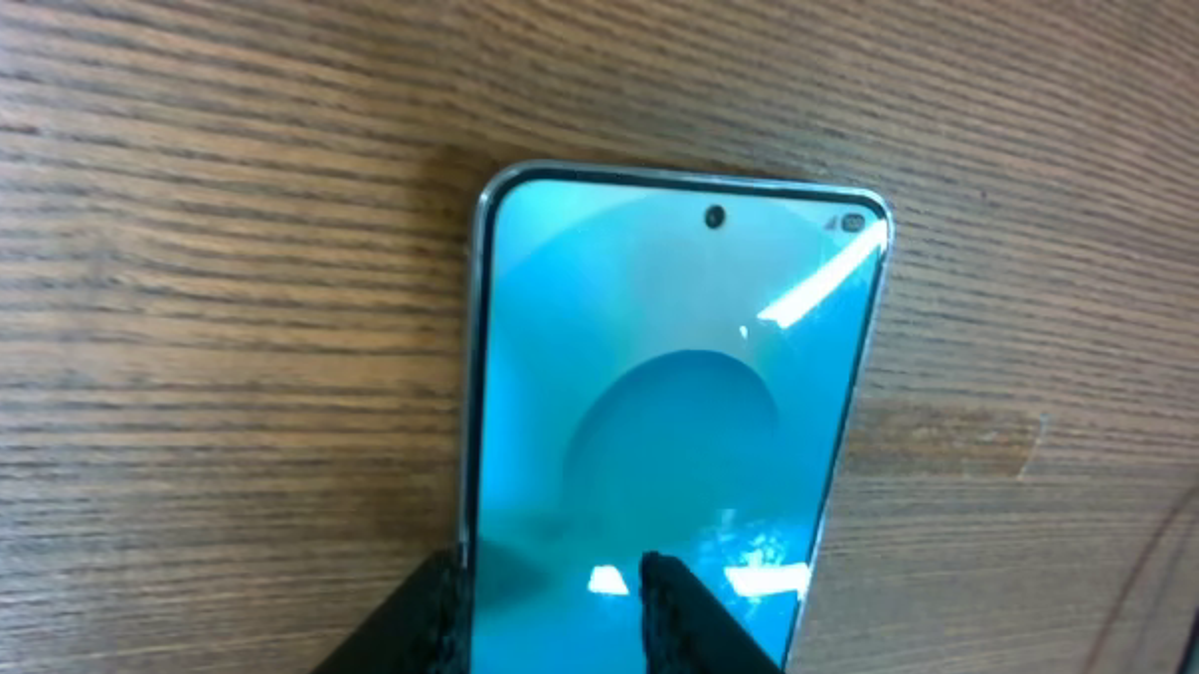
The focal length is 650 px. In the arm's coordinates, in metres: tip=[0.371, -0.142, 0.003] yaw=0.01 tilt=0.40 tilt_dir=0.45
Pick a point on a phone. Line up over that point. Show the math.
Phone: pixel (675, 287)
Spot straight below the gripper: (543, 563)
Offset right in the image: about 0.018 m
Offset up in the image: about 0.044 m
Image right, in the arm's axes = (cos(yaw), sin(yaw)) = (cos(0.01), sin(0.01)) = (1.000, 0.010)
Image up, in the arm's axes = (-sin(yaw), cos(yaw)) = (-0.010, 1.000)
Move = offset right * image right + offset up * image up = 0.018 * (1.000, 0.010) + 0.044 * (-0.010, 1.000) = (0.018, 0.044) m
Goal = tip + move = (0.371, -0.142) + (0.018, 0.044) = (0.389, -0.098) m
Distance to move = sqrt(0.018^2 + 0.044^2) = 0.048 m
Lined up before the move (within 0.02 m)? 0.048 >= 0.02, so no
